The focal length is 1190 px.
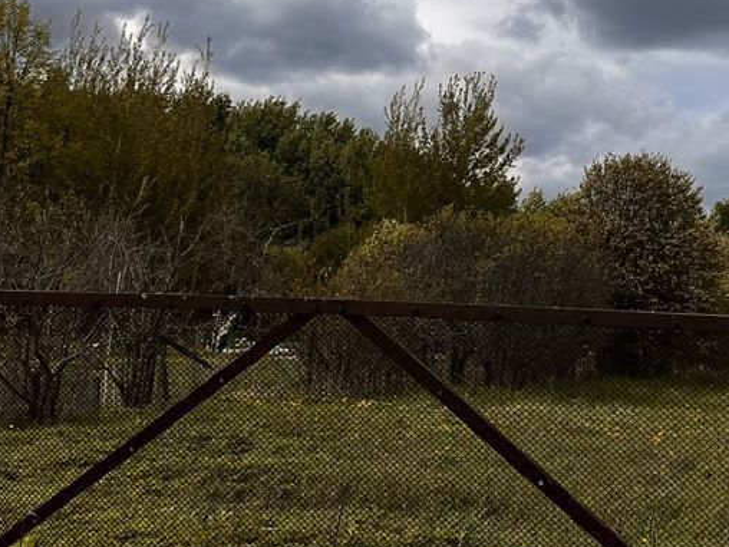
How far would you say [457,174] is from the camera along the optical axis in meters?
26.7

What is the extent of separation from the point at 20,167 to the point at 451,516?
66.0ft

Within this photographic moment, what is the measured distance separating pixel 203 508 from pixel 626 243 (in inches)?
662

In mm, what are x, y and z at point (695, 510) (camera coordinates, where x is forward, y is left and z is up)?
(3073, -854, -610)

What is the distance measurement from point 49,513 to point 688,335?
5.72 feet

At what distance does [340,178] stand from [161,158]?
18367 mm

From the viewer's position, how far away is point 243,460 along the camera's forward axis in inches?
148

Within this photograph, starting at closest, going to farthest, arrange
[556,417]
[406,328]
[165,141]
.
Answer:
[556,417] < [406,328] < [165,141]

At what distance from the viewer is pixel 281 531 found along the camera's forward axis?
4.16 m

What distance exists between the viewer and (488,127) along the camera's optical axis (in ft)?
88.9

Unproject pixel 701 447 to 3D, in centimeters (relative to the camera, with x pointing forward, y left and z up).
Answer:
(298, -85, -44)

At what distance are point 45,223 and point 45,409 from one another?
7.98 metres

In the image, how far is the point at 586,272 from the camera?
54.5ft

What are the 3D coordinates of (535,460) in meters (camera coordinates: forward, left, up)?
(3.09, -0.44, -0.48)

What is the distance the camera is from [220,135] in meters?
26.2

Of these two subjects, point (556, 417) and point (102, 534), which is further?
point (102, 534)

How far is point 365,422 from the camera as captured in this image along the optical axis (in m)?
3.37

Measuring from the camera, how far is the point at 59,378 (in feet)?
24.5

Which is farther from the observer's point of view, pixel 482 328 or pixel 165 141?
pixel 165 141

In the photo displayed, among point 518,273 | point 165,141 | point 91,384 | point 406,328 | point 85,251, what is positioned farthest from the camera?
point 165,141

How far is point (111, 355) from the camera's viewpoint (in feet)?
21.9

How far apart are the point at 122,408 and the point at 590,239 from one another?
46.5 feet

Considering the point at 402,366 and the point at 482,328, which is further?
the point at 482,328
